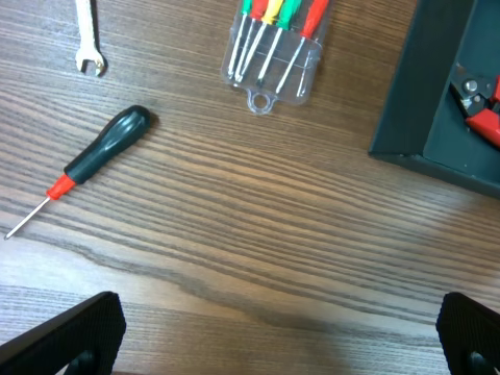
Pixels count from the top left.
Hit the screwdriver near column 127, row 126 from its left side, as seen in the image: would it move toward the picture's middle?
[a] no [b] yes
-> [b]
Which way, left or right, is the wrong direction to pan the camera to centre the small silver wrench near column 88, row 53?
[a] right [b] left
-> [a]
